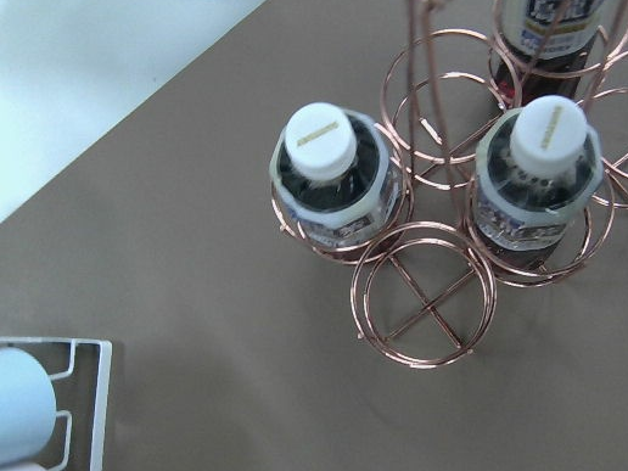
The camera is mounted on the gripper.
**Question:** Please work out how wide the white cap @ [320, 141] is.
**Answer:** 3.4 centimeters

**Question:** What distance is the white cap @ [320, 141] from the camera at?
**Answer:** 29.4 centimeters

